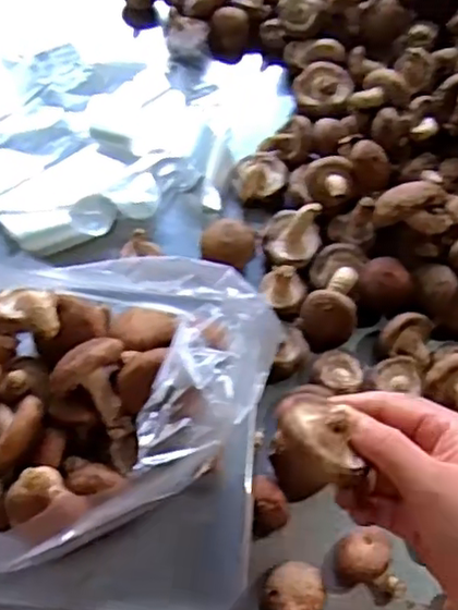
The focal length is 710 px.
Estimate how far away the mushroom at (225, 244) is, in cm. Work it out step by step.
Edges: (199, 244), (256, 244)
Physical size: about 5.1 cm
Apparent size = 256 - 199 = 57 px
Depth = focal length * physical size / apparent size = 710 * 5.1 / 57 = 63.5 cm
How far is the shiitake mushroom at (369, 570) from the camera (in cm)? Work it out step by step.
Edges: (376, 527), (376, 604)
Physical size: about 5.6 cm
Apparent size = 604 - 527 = 77 px
Depth = focal length * physical size / apparent size = 710 * 5.6 / 77 = 51.6 cm
